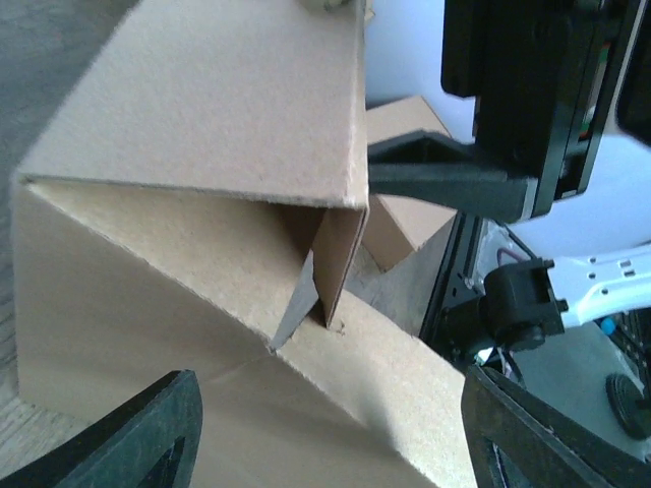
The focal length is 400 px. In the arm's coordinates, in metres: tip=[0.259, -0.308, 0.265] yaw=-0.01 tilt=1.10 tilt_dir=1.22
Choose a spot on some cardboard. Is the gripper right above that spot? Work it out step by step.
Cardboard: pixel (401, 224)
Spot straight below the gripper: (131, 462)
Gap right in the image: about 0.224 m
Gap up in the image: about 0.250 m
Image right, in the arm's axes = (cos(yaw), sin(yaw)) = (cos(-0.01), sin(-0.01)) = (1.000, -0.010)
Image up, in the arm's axes = (-sin(yaw), cos(yaw)) = (0.010, 1.000)
Move = gap right * image right + gap up * image up = 0.224 * (1.000, -0.010) + 0.250 * (0.010, 1.000) = (0.227, 0.248) m
Goal = tip + move = (0.259, -0.308) + (0.227, 0.248) = (0.486, -0.060) m
Distance to move = sqrt(0.227^2 + 0.248^2) = 0.336 m
Lined up (within 0.02 m)? 0.336 >= 0.02, so no
